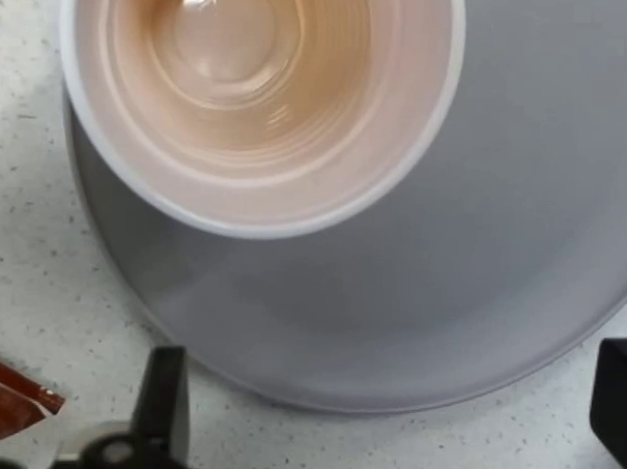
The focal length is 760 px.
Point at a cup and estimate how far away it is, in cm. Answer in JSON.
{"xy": [263, 35], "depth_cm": 28.3}
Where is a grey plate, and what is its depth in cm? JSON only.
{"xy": [382, 315], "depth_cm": 33.3}
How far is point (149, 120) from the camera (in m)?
0.220
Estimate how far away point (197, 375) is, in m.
0.337
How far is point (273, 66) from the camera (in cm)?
28.7
